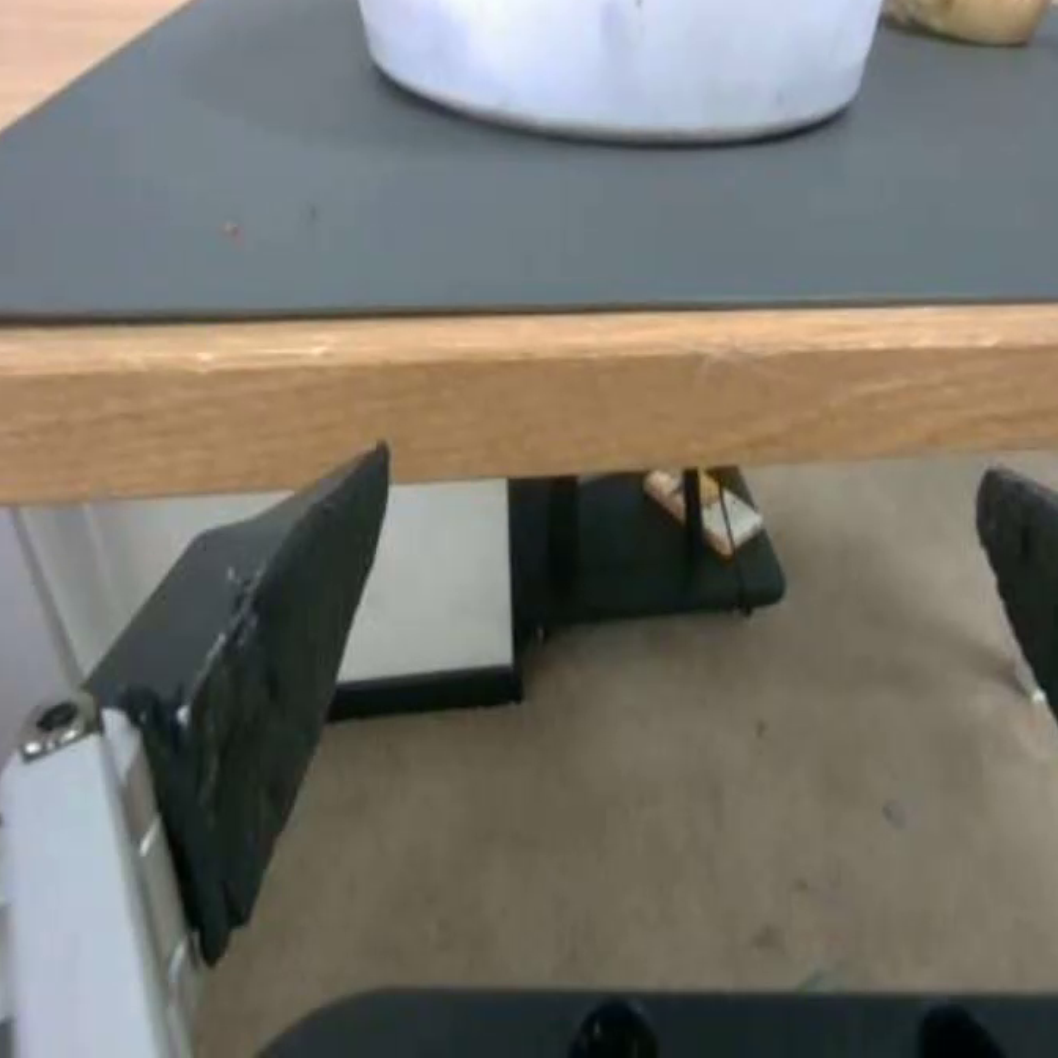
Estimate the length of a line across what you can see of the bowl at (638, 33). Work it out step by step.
Actual span: about 18.4 cm
Opposite edges: (364, 33), (874, 33)
Span in pixels = 874 - 364 = 510 px
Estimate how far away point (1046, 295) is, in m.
0.184
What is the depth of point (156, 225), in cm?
17.6
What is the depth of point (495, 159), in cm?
23.3
